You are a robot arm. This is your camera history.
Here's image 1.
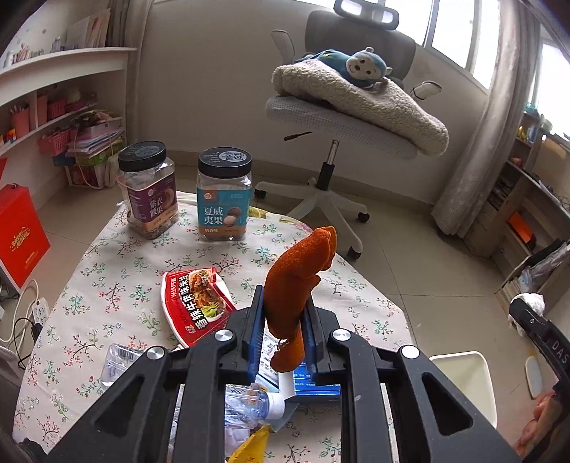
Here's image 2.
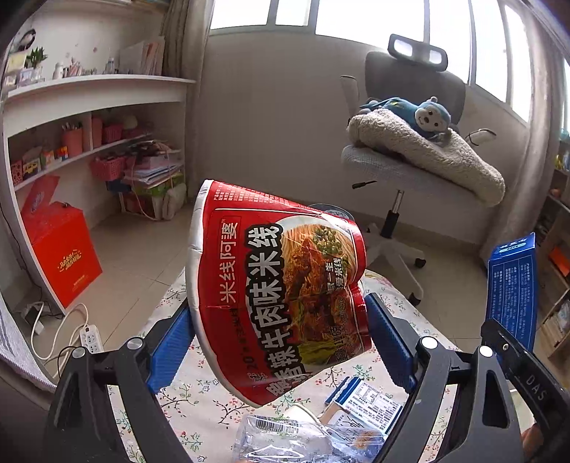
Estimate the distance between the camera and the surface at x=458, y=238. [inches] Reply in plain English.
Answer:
The surface at x=458, y=238 lies at roughly 47.0 inches from the camera.
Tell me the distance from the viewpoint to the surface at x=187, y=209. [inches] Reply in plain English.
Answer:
The surface at x=187, y=209 appears at a camera distance of 47.9 inches.
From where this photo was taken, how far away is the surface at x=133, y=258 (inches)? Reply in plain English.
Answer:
In camera coordinates, the surface at x=133, y=258 has a depth of 31.7 inches.
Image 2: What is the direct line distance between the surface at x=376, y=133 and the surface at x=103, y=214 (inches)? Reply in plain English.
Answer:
Measured point to point, the surface at x=376, y=133 and the surface at x=103, y=214 are 55.9 inches apart.
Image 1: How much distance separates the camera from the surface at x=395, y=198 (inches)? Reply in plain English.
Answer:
Along the camera's viewing axis, the surface at x=395, y=198 is 53.1 inches out.
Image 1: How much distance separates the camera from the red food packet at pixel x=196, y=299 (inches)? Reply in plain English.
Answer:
The scene depth at the red food packet at pixel x=196, y=299 is 10.3 inches.
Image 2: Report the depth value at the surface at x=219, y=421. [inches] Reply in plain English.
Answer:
Relative to the camera, the surface at x=219, y=421 sits at a depth of 7.9 inches.
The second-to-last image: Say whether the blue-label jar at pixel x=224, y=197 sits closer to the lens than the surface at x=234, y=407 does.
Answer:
no
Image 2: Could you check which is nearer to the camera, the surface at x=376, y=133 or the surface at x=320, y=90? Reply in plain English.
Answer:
Weighing the surface at x=376, y=133 against the surface at x=320, y=90 for camera distance, the nearer is the surface at x=376, y=133.
